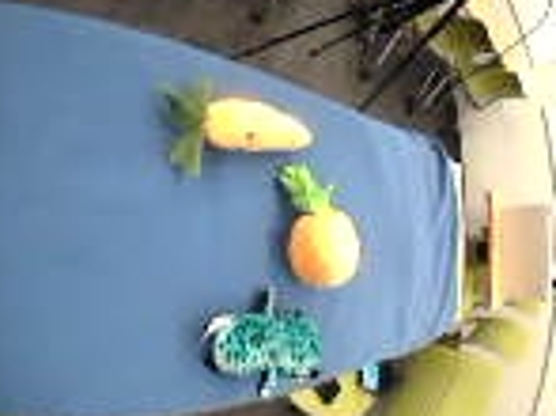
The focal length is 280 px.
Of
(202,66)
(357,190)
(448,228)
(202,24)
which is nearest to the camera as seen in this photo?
(202,66)

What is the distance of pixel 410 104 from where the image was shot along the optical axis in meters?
1.980

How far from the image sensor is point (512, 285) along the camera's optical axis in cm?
96.2

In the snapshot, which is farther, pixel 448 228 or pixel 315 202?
pixel 448 228

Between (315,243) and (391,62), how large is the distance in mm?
2001

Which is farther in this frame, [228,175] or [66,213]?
[228,175]

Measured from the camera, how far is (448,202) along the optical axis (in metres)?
0.690

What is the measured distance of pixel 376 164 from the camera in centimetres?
53.2

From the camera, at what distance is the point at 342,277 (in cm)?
35.2

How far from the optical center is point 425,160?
0.658 metres

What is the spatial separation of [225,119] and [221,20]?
1151 mm

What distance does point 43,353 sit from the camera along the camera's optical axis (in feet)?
0.645

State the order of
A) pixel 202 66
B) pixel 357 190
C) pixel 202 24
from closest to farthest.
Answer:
pixel 202 66, pixel 357 190, pixel 202 24

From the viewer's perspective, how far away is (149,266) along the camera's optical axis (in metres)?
0.280

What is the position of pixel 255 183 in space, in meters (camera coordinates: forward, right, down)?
(0.373, -0.030, -0.033)

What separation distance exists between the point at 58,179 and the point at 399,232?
568 millimetres

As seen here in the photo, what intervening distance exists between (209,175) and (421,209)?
0.505 m

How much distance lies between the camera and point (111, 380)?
9.28 inches

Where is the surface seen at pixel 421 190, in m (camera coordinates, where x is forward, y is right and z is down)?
(0.629, 0.336, -0.043)

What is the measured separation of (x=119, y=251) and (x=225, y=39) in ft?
3.919

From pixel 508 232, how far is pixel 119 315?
1.349m

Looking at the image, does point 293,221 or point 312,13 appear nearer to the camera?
point 293,221

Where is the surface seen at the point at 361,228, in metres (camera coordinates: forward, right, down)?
(0.490, 0.146, 0.035)
